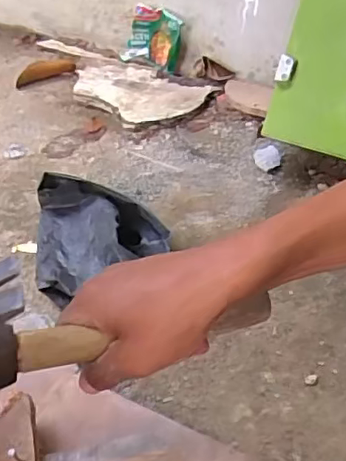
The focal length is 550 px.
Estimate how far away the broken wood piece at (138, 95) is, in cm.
108.8
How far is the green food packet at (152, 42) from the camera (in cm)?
113.2
